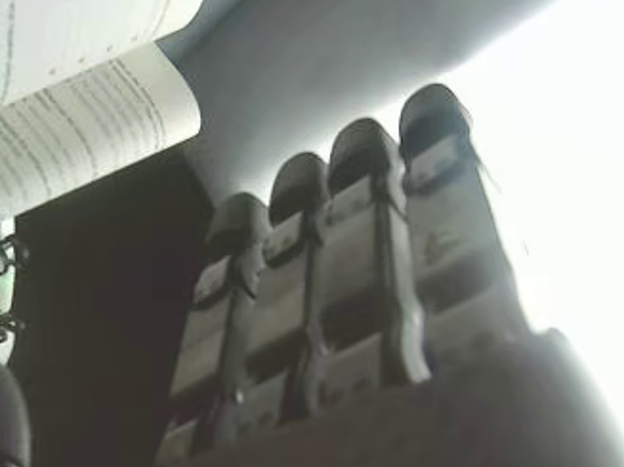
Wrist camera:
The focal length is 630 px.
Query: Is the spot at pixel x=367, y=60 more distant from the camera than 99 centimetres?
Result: no
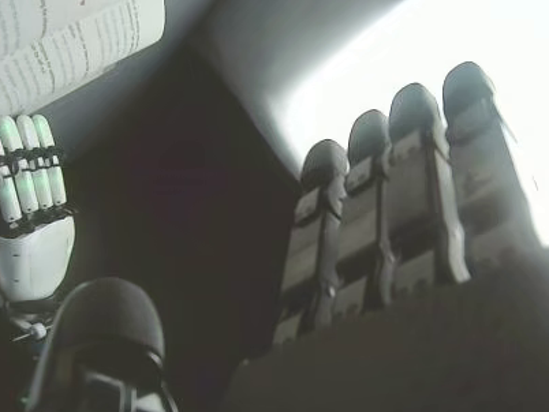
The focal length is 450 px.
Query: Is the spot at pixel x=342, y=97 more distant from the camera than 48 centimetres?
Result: yes
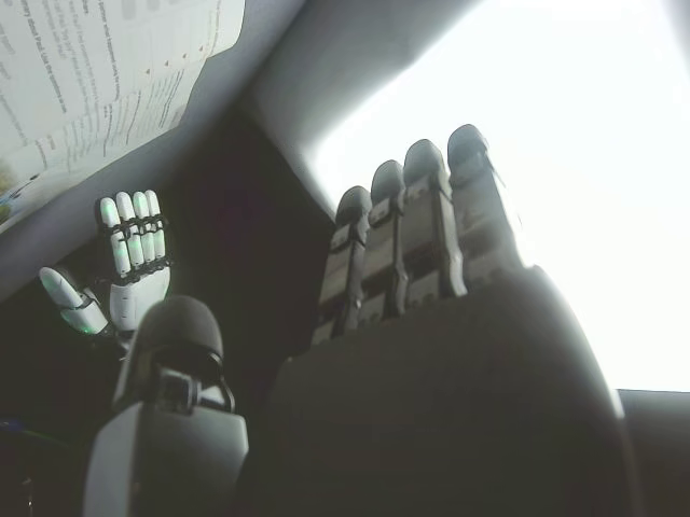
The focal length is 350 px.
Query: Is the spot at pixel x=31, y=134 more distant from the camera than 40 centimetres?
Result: no
